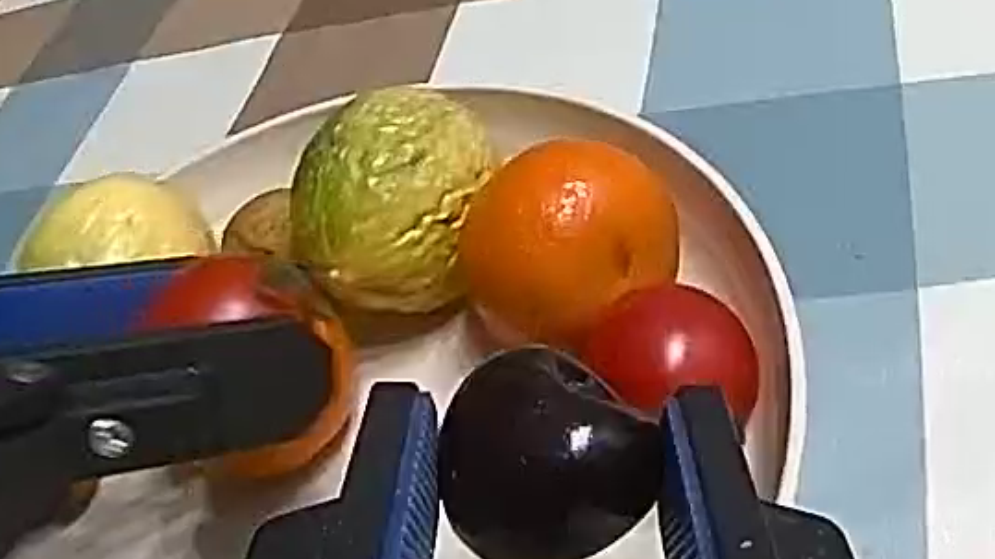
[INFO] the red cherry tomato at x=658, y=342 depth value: 7.4 inches.
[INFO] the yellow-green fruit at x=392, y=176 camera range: 8.8 inches.
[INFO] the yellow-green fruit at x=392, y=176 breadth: 1.4 inches.
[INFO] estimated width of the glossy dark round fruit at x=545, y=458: 0.9 inches.
